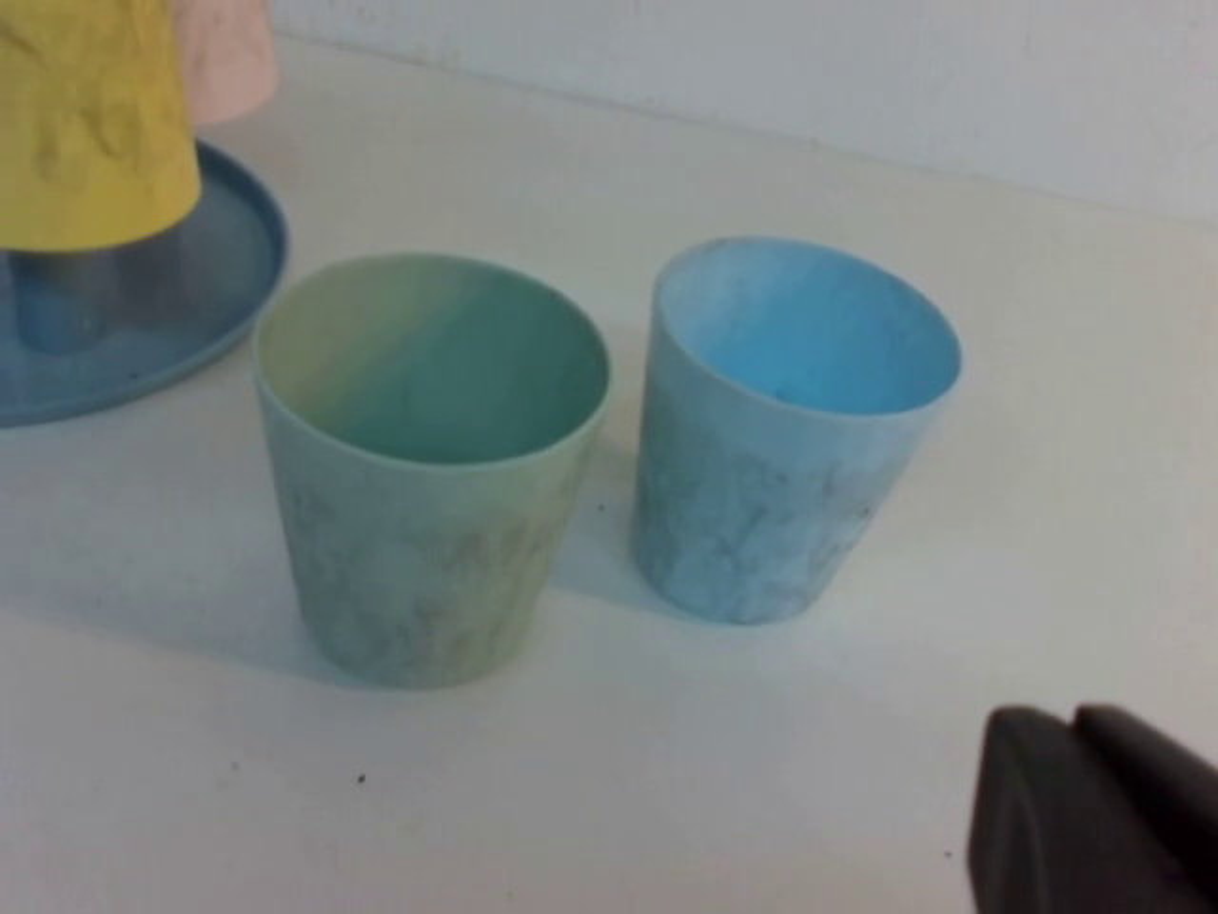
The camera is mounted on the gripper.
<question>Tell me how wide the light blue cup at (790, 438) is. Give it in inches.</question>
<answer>2.8 inches.</answer>
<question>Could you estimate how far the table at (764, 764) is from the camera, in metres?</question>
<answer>0.296 metres.</answer>
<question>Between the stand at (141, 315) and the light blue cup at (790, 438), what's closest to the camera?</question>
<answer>The light blue cup.</answer>
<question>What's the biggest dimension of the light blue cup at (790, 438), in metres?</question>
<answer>0.106 metres.</answer>
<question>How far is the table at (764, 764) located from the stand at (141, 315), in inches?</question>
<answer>9.7 inches.</answer>
